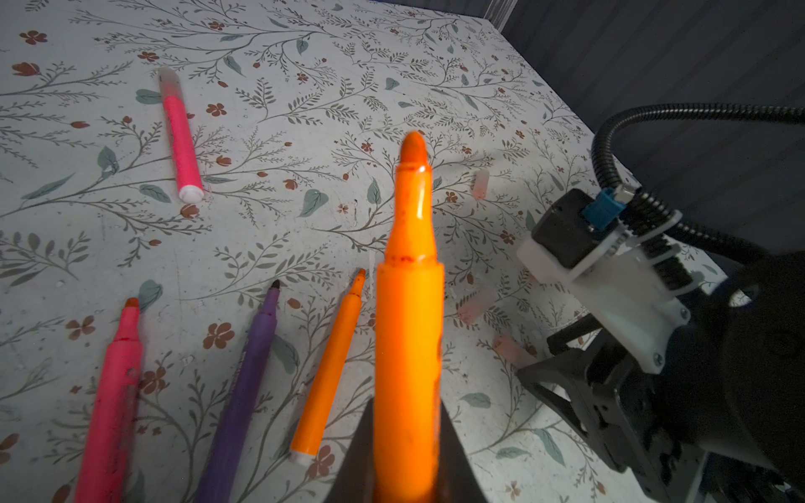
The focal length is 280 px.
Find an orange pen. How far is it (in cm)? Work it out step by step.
Pixel: (412, 271)
Opposite edges: (376, 316), (442, 318)
Size in the image = sqrt((442 - 376)^2 + (318 - 316)^2) = 66 px
True size ≈ 1.4 cm
Distance = focal length * true size / size in the image = 280 * 1.4 / 66 = 5.9 cm
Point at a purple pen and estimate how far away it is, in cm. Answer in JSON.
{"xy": [216, 480], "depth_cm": 13.9}
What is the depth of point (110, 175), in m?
0.203
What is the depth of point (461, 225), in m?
0.299
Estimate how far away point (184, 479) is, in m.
0.144
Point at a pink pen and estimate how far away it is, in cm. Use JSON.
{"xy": [188, 177], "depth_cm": 20.7}
